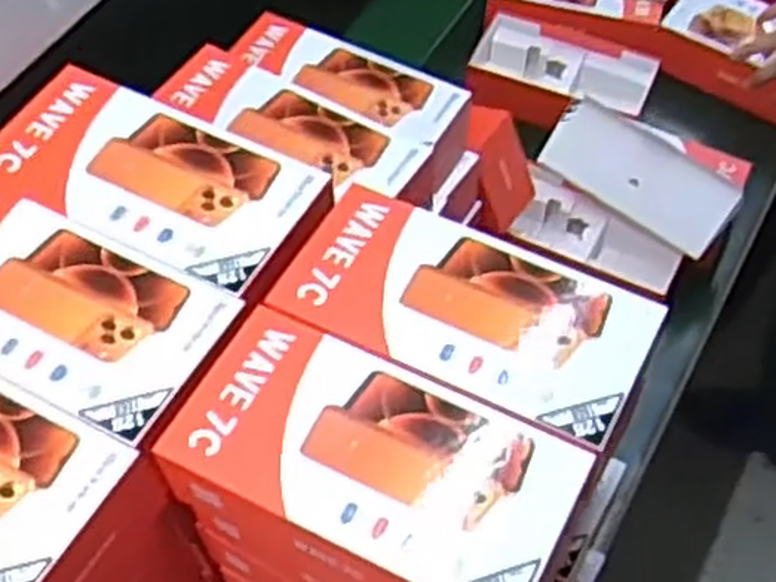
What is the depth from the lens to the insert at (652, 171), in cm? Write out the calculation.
Opposite edges: (559, 121), (726, 226)
True size across the view ≈ 18.1 cm
Apparent size = sqrt((726 - 559)^2 + (226 - 121)^2) = 197 px
Focal length ≈ 1000 px
Depth = focal length * true size / apparent size = 1000 * 18.1 / 197 = 91.9 cm
